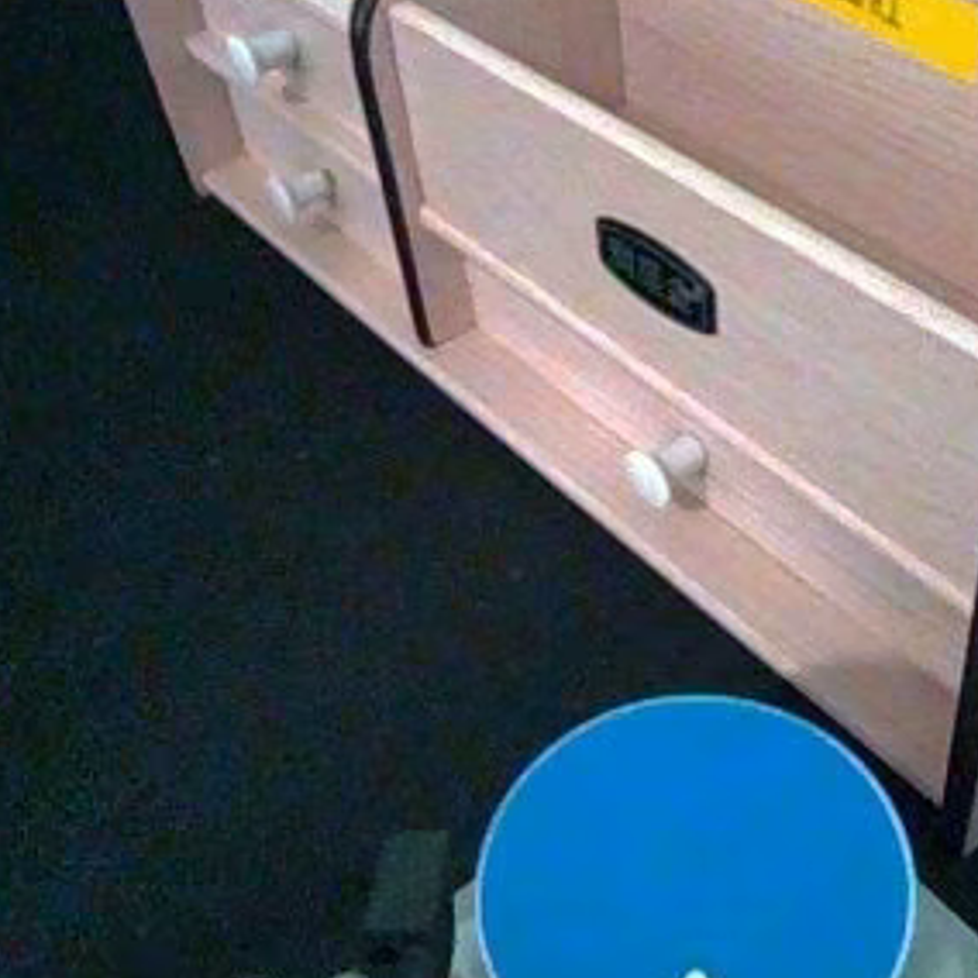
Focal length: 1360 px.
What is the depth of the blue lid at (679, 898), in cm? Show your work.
True size ≈ 5.2 cm
Opposite edges: (476, 898), (914, 898)
Size in pixels = 914 − 476 = 438 px
Depth = focal length × true size / size in pixels = 1360 × 5.2 / 438 = 16.1 cm
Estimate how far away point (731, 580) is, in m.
0.26
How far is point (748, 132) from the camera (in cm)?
28.4
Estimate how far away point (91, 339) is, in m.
0.34
